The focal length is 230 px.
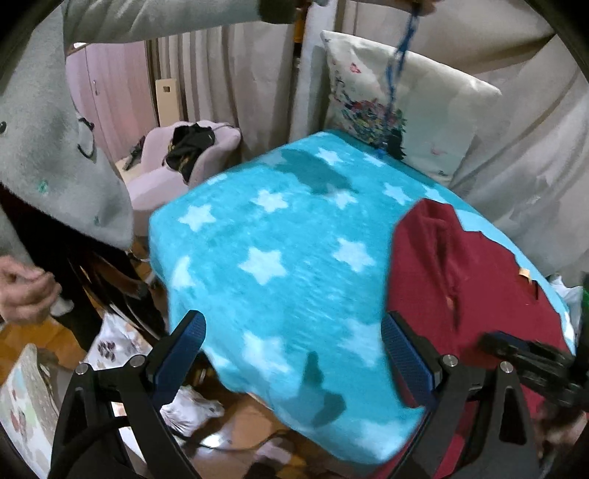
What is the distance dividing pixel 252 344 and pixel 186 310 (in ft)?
0.328

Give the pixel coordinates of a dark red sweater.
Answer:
(460, 280)

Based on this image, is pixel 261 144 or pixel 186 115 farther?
pixel 186 115

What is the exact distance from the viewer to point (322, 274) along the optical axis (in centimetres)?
26.4

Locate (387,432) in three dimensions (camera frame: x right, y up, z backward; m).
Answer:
(0.093, -0.185, -0.155)

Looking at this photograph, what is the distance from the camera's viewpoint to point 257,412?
2.368 feet

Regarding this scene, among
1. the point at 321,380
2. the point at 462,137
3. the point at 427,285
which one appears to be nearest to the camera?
the point at 321,380

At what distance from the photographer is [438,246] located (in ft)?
0.844

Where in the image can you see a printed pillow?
[398,111]

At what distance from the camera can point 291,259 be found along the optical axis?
0.273m

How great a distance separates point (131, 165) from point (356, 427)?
1.407m

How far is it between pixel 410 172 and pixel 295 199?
0.941 feet

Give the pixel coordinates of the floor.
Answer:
[78,312]

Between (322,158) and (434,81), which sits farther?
(322,158)

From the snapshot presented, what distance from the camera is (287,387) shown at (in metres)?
0.190

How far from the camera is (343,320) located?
0.231 m

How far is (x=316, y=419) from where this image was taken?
175mm

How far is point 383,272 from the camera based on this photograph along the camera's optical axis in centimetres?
27.4

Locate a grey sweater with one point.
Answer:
[48, 147]

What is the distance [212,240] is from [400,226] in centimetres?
26.1

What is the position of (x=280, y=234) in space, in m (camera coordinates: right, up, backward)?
(-0.017, 0.017, -0.294)
